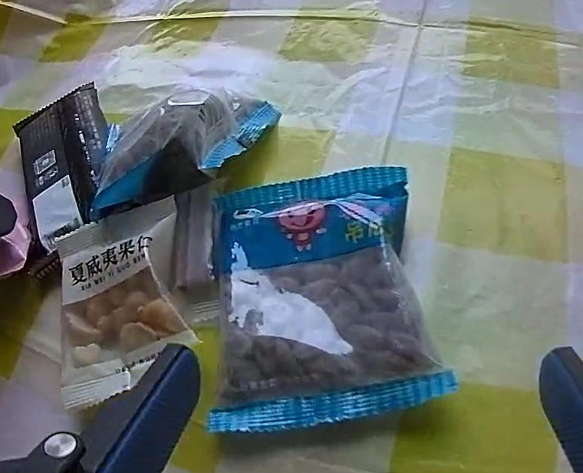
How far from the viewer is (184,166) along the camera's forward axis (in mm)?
199

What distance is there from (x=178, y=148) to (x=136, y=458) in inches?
5.35

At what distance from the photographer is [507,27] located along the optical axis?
0.805 ft

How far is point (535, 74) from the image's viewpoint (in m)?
0.224

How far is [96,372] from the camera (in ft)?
0.541

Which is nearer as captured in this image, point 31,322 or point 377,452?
point 377,452

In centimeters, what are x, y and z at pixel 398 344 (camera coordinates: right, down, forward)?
(3.3, 3.4, 14.4)

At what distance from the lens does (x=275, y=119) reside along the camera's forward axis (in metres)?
0.239

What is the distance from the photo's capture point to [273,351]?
5.97 inches

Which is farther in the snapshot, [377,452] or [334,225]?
[334,225]

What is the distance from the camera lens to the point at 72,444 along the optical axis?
0.253 ft

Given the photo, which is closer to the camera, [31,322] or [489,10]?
[31,322]

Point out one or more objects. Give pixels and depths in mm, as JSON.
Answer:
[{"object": "glossy yellow-and-white checked plastic cloth", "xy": [518, 64], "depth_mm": 230}]

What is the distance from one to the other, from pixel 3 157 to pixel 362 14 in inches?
10.15

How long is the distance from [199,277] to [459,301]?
0.100m

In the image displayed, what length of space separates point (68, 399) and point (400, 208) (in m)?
0.149

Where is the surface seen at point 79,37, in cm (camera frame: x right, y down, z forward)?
(-18.4, -16.1, 34.5)

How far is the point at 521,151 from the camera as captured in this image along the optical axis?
20.0 centimetres
